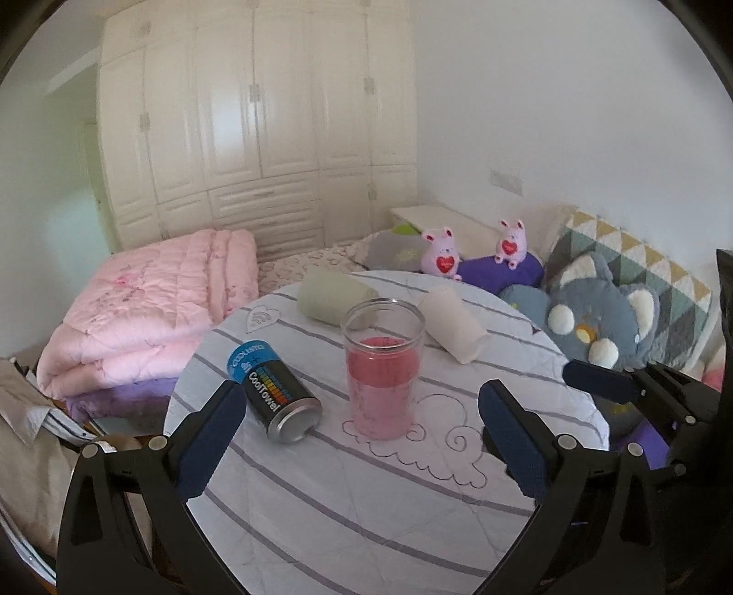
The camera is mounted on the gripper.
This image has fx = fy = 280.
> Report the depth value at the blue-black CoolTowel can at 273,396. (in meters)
Around 0.239 meters.
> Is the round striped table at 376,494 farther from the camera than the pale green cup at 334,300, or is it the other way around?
The pale green cup.
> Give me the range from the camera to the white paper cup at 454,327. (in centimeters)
Around 33.1 centimeters.
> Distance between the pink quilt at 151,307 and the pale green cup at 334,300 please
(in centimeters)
Around 74.1 centimeters.
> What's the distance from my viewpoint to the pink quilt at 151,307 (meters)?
Around 0.740 meters.
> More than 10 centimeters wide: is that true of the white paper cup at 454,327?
No.
